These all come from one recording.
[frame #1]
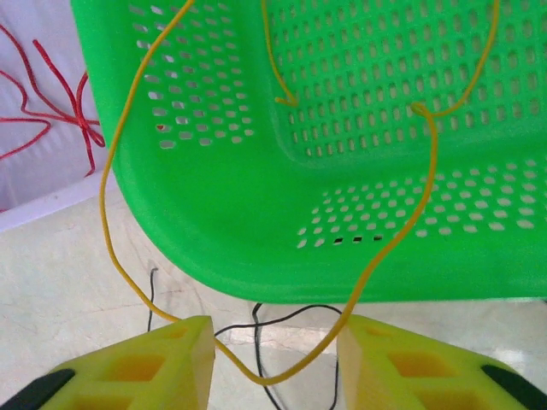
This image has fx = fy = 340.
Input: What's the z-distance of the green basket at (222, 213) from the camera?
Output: roughly 5.9 in
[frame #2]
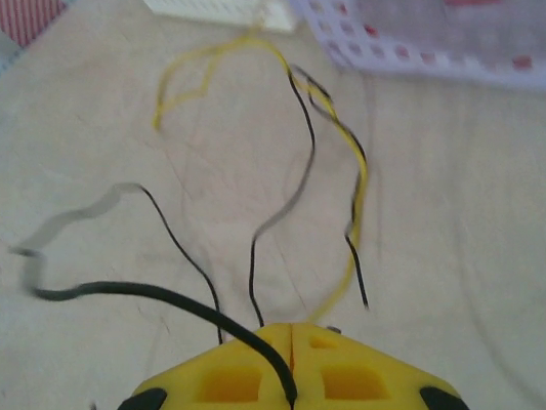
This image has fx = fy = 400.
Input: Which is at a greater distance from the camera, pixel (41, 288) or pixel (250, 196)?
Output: pixel (41, 288)
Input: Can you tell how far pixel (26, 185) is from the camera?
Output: roughly 14.2 in
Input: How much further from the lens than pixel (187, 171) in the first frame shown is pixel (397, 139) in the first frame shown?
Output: roughly 1.2 in
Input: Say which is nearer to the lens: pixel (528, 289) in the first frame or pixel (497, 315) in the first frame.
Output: pixel (528, 289) in the first frame
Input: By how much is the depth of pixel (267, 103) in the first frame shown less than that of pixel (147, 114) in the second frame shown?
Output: 5.1 in
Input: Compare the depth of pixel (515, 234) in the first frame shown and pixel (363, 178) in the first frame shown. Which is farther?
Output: pixel (363, 178) in the first frame shown
